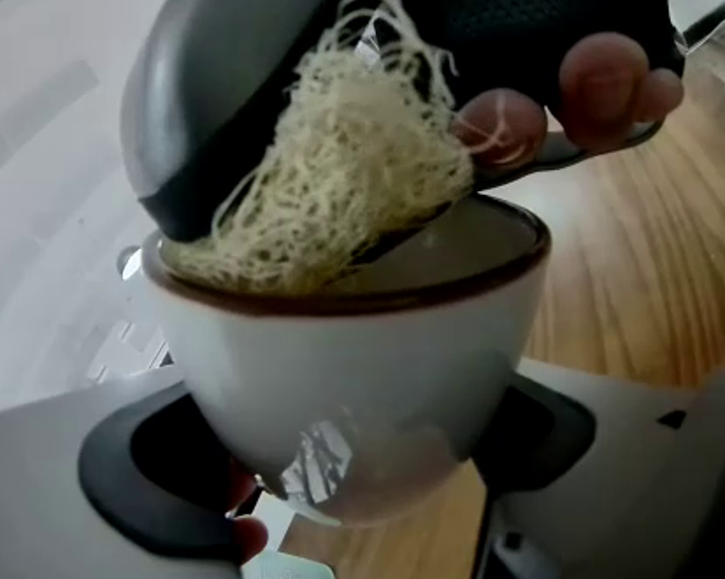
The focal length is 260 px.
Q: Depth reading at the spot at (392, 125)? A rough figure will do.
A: 4cm.
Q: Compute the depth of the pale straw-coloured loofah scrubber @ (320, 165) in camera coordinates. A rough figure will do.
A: 4cm.
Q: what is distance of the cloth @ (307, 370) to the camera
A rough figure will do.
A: Not visible.
